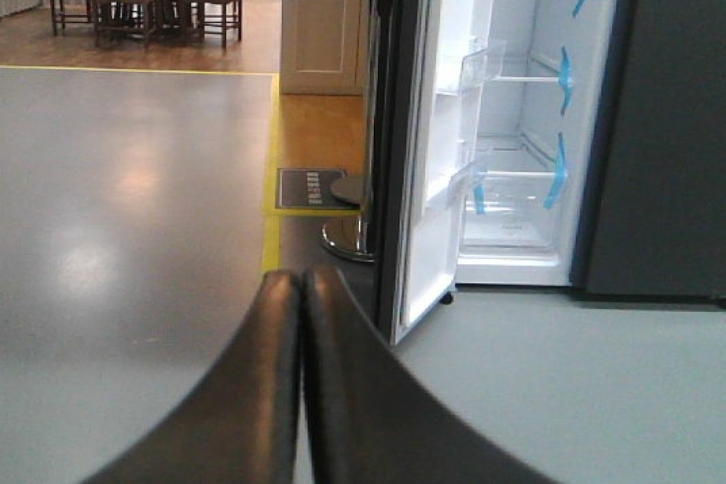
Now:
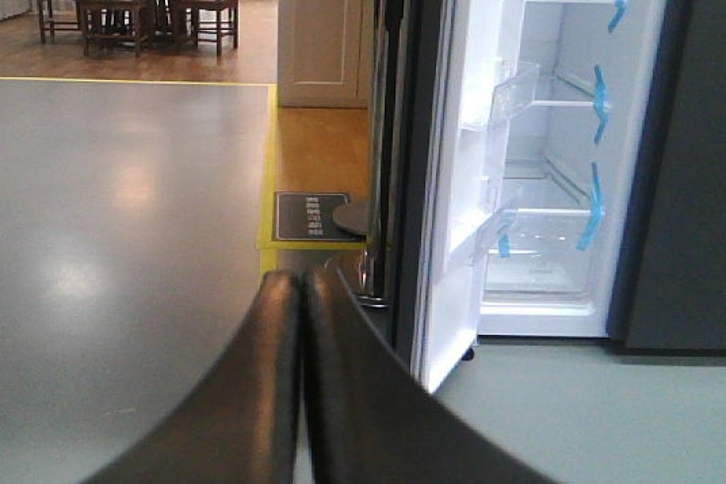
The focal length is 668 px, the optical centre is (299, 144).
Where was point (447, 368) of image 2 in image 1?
[426, 306]
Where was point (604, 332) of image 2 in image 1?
[568, 281]
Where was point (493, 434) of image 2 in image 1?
[466, 359]
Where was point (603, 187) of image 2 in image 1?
[567, 153]
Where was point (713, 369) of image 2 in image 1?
[663, 313]
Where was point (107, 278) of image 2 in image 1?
[128, 238]
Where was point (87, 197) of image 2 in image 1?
[106, 171]
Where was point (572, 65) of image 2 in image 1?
[543, 47]
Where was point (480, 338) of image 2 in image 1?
[457, 285]
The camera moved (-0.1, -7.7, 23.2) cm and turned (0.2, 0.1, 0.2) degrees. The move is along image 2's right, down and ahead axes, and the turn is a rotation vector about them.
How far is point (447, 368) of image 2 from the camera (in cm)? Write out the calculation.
In image 1: (426, 306)
Lens distortion: small
With the camera's turn undone = (426, 306) rotated by (-0.2, -0.1, -0.2) degrees = (425, 308)
Shift in y = 308 - 368 = -60 px
Pixels from centre = 308 - 144 = 164 px
Depth = (focal length * move down - pixels from centre * move ahead) / shift = (668 * (-7.7) - 164 * 23.2) / (-60) = (-5143.6 - 3804.8) / (-60) = -8948.4 / (-60) = 149.1 cm
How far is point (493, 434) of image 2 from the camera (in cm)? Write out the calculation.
In image 1: (466, 359)
Lens distortion: small
With the camera's turn undone = (466, 359) rotated by (-0.2, -0.1, -0.2) degrees = (466, 361)
Shift in y = 361 - 434 = -73 px
Pixels from centre = 361 - 144 = 217 px
Depth = (focal length * move down - pixels from centre * move ahead) / shift = (668 * (-7.7) - 217 * 23.2) / (-73) = (-5143.6 - 5034.4) / (-73) = -10178 / (-73) = 139.4 cm
